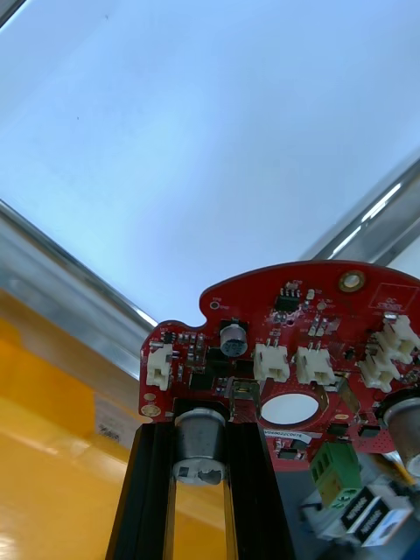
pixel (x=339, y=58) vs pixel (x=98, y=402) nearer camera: Pixel (x=339, y=58)
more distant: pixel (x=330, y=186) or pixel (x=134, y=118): Pixel (x=330, y=186)
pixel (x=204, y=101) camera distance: 18.5cm
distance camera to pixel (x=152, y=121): 18.2cm
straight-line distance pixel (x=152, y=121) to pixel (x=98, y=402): 17.9cm
